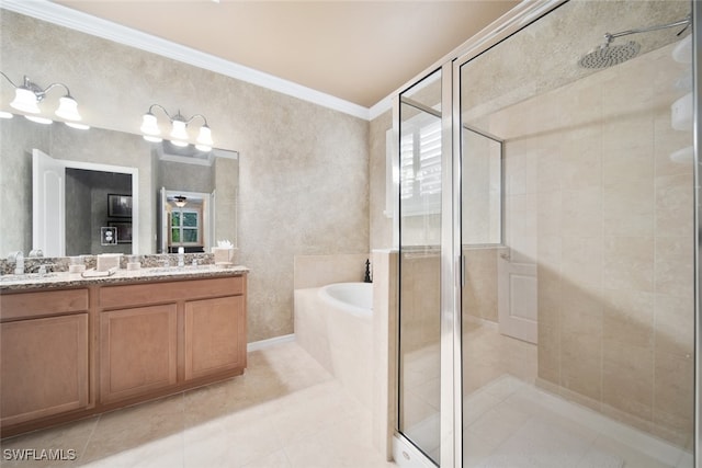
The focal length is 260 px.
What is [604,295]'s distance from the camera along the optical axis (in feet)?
5.04

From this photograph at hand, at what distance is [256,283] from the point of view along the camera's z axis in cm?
263

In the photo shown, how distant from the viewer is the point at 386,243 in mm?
3105

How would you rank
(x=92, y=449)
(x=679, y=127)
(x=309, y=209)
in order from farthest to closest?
(x=309, y=209)
(x=92, y=449)
(x=679, y=127)

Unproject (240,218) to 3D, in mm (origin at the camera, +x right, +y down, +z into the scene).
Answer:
(-1089, -152, 2555)

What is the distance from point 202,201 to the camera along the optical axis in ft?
7.90

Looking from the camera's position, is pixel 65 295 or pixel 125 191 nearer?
pixel 65 295

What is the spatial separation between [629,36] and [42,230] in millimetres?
3803

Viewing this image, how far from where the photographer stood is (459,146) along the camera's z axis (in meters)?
1.15

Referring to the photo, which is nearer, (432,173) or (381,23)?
(432,173)

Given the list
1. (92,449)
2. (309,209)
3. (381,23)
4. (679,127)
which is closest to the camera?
(679,127)

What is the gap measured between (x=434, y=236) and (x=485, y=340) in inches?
32.7

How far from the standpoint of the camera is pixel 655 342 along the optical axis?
1.34 metres

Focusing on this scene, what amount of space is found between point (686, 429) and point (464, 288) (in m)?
1.13

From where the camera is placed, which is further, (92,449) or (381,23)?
(381,23)

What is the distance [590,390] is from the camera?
1.57m

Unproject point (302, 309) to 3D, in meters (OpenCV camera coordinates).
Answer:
(-0.50, 0.78, 2.66)

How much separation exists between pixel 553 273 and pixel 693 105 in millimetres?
1264

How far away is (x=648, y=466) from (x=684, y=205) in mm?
1270

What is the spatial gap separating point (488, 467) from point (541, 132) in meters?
1.98

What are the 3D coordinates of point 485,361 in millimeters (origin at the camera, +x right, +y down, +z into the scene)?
(797, 755, 1533)

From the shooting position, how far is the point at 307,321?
254cm

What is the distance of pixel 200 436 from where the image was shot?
58.3 inches
